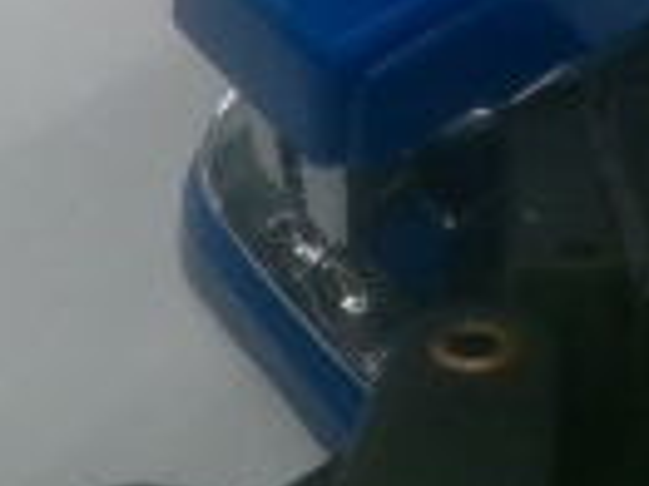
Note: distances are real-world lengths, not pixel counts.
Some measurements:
The straight-line distance between the spot at <537, 314> and the spot at <106, 285> is 3 in.
The camera sees the spot at <537, 314> at a depth of 3 in.
Measured from the camera, the farther of the spot at <398, 389> and the spot at <265, 443> is the spot at <265, 443>.
The spot at <32, 57> has a depth from the camera of 6 in.
The spot at <151, 270> has a depth from the camera of 5 in.
The picture puts the spot at <91, 225> at a depth of 6 in.
